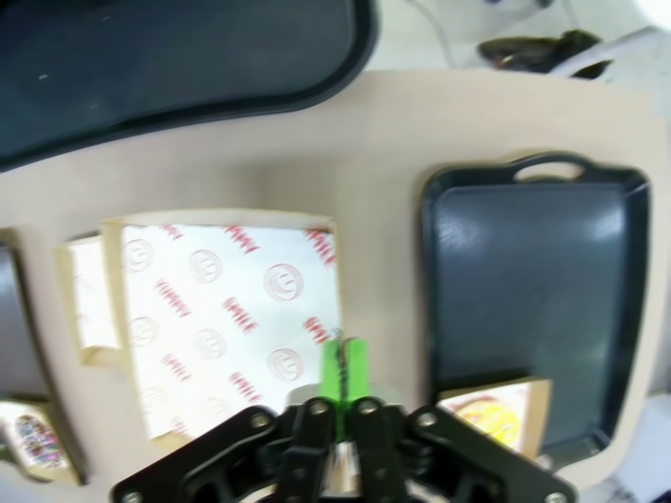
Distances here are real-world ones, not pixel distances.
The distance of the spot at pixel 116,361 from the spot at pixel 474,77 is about 19.5 inches.
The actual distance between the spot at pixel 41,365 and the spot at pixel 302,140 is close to 17.6 inches.
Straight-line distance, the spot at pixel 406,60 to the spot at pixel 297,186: 40.7 inches.
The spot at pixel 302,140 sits 13.5 inches from the camera.
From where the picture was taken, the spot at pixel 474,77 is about 12.6 inches away.
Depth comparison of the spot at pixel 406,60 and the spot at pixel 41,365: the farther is the spot at pixel 406,60.
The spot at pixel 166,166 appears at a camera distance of 13.6 inches.
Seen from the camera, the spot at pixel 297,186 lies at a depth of 13.9 inches.
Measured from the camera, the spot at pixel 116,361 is 15.3 inches away.
